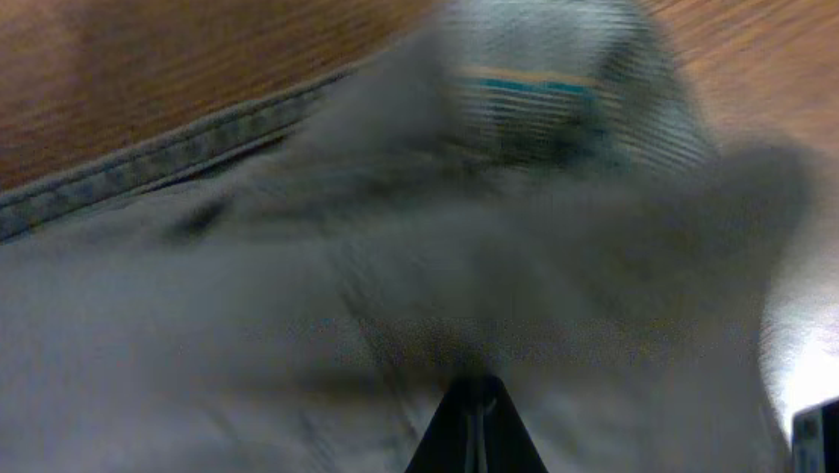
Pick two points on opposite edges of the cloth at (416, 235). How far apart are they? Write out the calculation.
True size ≈ 25.1 cm
Edge pixels: (29, 235), (791, 235)
Size in pixels = 791 - 29 = 762 px
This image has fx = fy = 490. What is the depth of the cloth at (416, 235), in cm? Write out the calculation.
Distance from the camera = focal length * true size / size in pixels = 490 * 25.1 / 762 = 16.1 cm
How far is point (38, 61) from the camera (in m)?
0.122
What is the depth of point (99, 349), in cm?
13.0
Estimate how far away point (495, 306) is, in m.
0.166
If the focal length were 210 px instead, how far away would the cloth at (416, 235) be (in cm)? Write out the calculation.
Distance from the camera = focal length * true size / size in pixels = 210 * 25.1 / 762 = 6.9 cm
